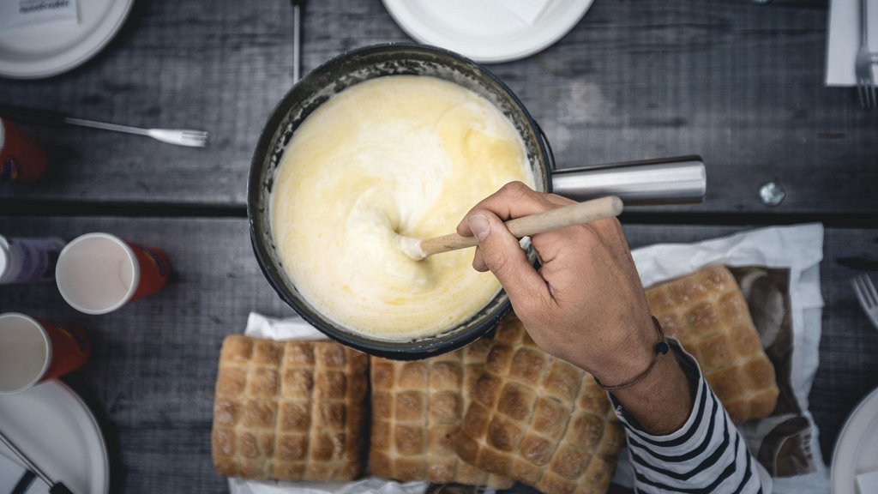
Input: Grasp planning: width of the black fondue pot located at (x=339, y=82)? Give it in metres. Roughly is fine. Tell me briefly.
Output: Somewhere near 0.23 m.
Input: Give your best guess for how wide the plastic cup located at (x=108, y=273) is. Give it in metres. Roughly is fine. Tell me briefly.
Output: Roughly 0.08 m.
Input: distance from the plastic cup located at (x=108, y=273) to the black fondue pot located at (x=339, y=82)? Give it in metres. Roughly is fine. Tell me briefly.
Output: About 0.32 m apart.
